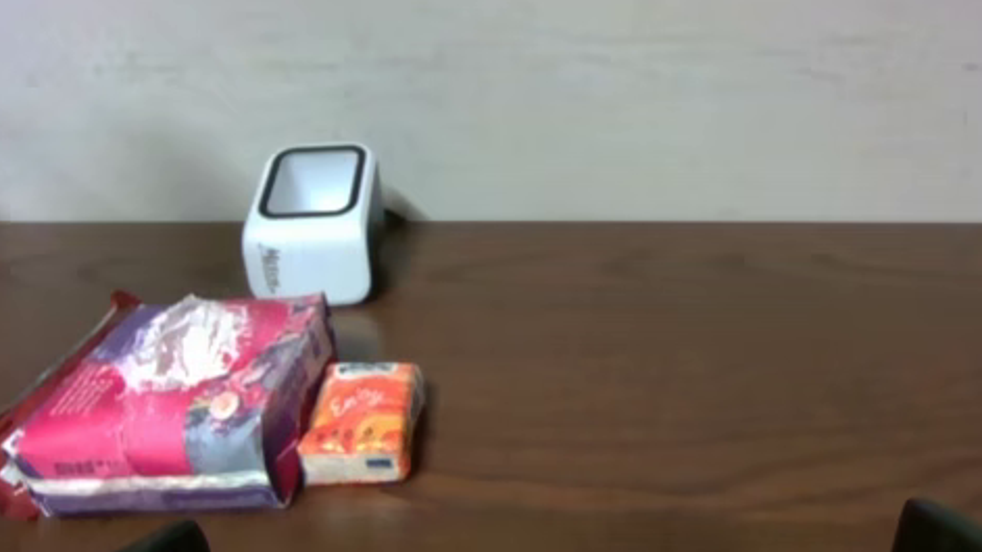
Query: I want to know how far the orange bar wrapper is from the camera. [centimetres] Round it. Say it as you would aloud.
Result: Thirty-four centimetres
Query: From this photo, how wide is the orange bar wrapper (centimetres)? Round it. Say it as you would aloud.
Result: Five centimetres
